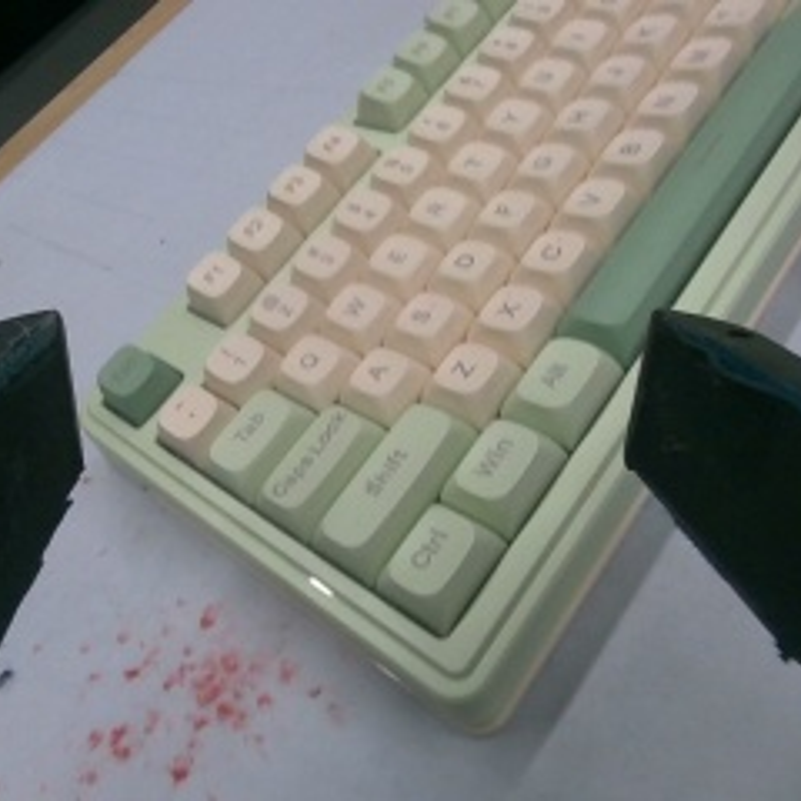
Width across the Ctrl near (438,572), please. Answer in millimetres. 16
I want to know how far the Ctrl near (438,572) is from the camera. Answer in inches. 5.5
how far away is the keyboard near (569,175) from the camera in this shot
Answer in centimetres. 18.8
